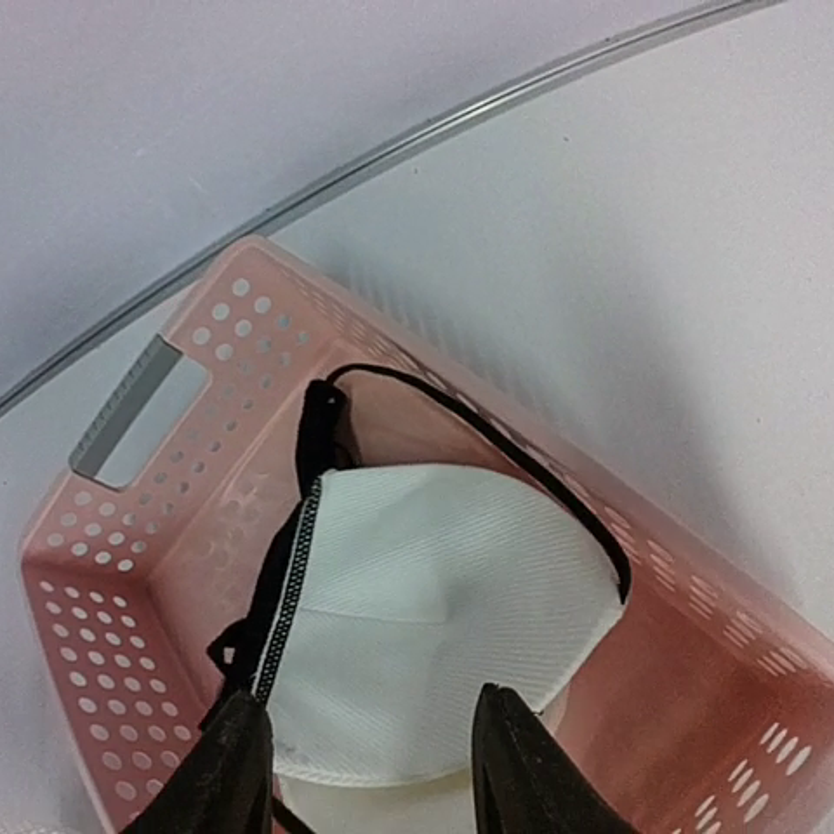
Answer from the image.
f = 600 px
(1) Let me know the depth of the pink basket at column 720, row 716.
Solution: approximately 160 mm
(2) The pink basket at column 720, row 716 is the target. How far do I shift sideways and vertically to align?
Solution: right by 117 mm, down by 73 mm
